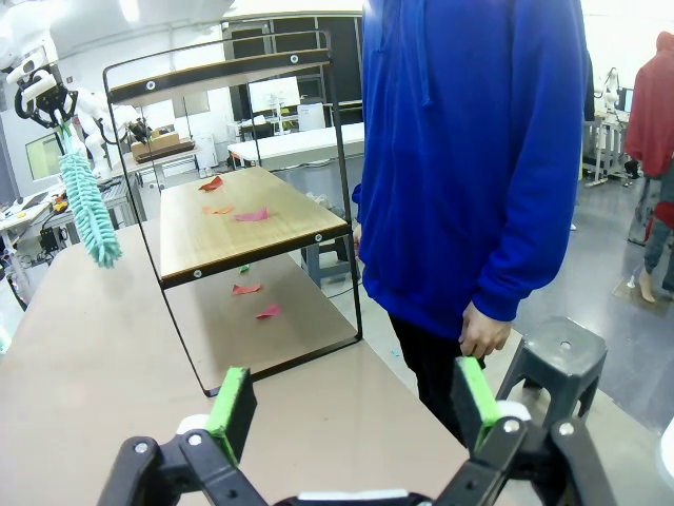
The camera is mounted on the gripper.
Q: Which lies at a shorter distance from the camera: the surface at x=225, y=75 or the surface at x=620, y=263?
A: It's the surface at x=225, y=75.
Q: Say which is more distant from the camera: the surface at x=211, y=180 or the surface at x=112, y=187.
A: Probably the surface at x=112, y=187.
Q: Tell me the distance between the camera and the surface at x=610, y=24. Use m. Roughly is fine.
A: Around 3.8 m.
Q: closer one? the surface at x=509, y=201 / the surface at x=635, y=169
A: I'd say the surface at x=509, y=201.
